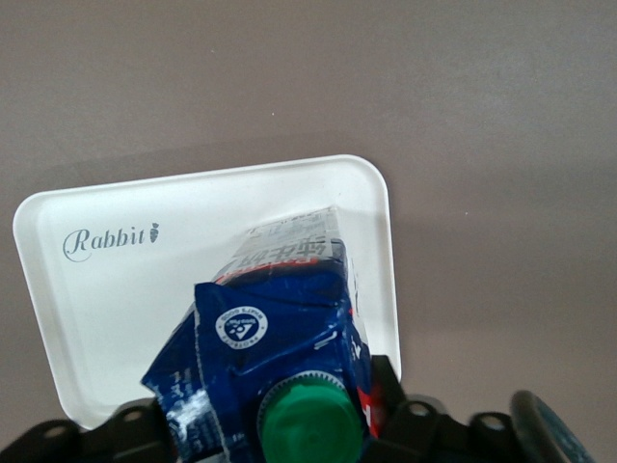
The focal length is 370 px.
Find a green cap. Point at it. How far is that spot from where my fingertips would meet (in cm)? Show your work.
Where the fingertips would meet: pixel (286, 369), depth: about 16.4 cm
Green cap: pixel (311, 424), depth: about 11.0 cm
Forward = object depth - fingertip depth = 11.0 - 16.4 = -5.4 cm
Right of the fingertips: about 1.1 cm
Down from the fingertips: about -0.3 cm
Total distance = sqrt(forward^2 + right^2 + down^2) = sqrt((-5.4)^2 + 1.1^2 + (-0.3)^2) = 5.5 cm
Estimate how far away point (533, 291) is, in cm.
31.2
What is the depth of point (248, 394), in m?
0.11
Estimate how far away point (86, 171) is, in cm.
30.3
